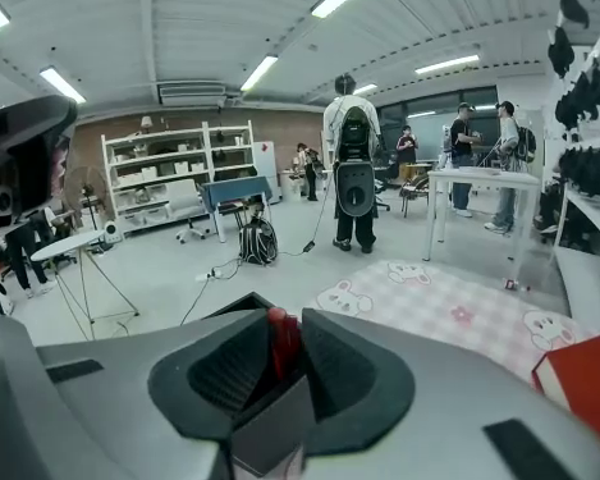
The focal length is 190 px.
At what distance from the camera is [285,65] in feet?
9.385

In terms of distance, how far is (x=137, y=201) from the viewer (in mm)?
2994

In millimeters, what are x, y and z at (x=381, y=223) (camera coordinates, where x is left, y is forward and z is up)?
(-1146, 2604, 215)

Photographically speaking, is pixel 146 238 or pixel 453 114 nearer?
pixel 146 238

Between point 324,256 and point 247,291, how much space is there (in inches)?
32.90

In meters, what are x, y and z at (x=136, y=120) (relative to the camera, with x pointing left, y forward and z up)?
(3.631, 2.921, 2.550)

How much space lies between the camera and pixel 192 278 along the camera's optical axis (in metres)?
1.752

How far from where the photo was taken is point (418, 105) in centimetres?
400.9

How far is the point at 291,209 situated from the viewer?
13.351 feet

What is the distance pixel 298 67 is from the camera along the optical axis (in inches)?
116.92

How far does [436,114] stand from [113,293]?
696.7 cm

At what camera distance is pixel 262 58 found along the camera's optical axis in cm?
248.6

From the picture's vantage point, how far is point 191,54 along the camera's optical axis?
191.9cm

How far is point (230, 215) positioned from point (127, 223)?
7.094 ft

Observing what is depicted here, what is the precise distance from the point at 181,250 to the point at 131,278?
774mm

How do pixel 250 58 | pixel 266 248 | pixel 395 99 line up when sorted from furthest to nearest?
pixel 395 99 > pixel 250 58 > pixel 266 248

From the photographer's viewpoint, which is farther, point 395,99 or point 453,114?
point 395,99

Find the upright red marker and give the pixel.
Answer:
(279, 338)
